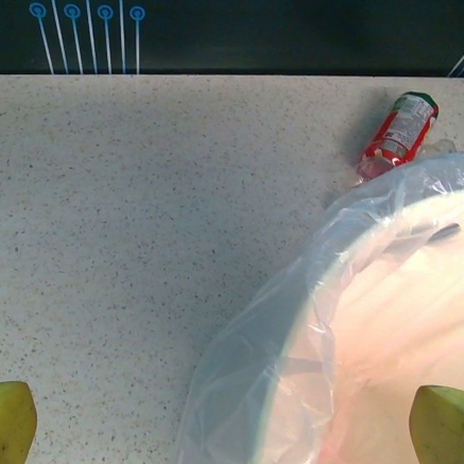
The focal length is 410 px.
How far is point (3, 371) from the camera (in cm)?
38.9
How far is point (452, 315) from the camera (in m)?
0.267
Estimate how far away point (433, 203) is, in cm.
16.8
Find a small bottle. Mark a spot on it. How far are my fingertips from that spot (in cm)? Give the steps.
Where the fingertips would meet: pixel (221, 405), depth ~ 9.3 cm
Small bottle: pixel (396, 143), depth ~ 50.2 cm
Forward = object depth - fingertip depth = 50.2 - 9.3 = 40.9 cm
Right of the fingertips ~ 22.0 cm
Down from the fingertips ~ -16.9 cm
Straight-line distance = sqrt(forward**2 + right**2 + down**2) = sqrt(40.9**2 + 22.0**2 + (-16.9)**2) = 49.4 cm
